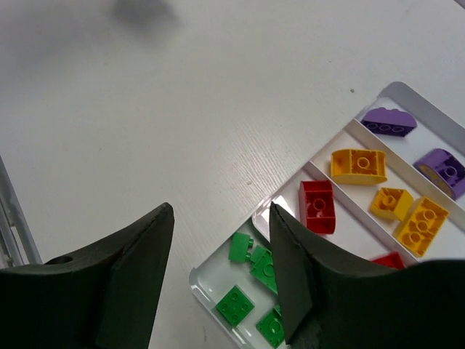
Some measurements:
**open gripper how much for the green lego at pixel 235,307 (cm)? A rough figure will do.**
3 cm, roughly.

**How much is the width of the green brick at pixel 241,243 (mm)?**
I'd say 21 mm.

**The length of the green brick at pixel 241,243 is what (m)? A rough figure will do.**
It comes to about 0.03 m.

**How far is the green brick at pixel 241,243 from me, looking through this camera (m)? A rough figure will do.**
The green brick at pixel 241,243 sits about 0.32 m away.

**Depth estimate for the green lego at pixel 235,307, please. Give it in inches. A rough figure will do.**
Roughly 12 in from the viewpoint.

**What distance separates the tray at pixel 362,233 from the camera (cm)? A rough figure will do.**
Approximately 34 cm.

